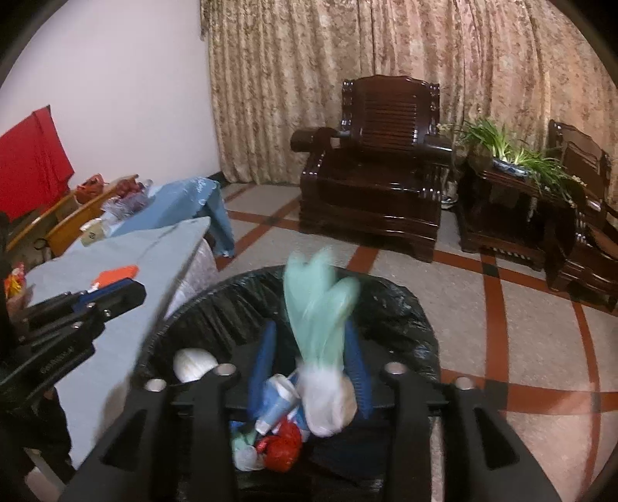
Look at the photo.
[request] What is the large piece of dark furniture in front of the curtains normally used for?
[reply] It is a chair, normally used for sitting on.
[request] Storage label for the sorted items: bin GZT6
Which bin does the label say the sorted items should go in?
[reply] Bin GZT6
[request] Relative to the camera, is point (316,69) nearer than the point at pixel (317,305)? Write 1 for yes and 0 for no.
[reply] 0
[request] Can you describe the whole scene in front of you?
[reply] I'm looking down into an open container lined with black plastic that holds a few mixed items, with a blurry pale green and white object above them. To the left is a table with a light cover and some things on it, and another robotic gripper is partly visible there. Behind are dark chairs, a green potted plant on a small table, patterned curtains and a tiled floor with reddish-brown bands.
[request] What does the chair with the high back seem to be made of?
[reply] Dark, polished wood
[request] closer to camera: point (247,390) or point (200,121)?
[reply] point (247,390)
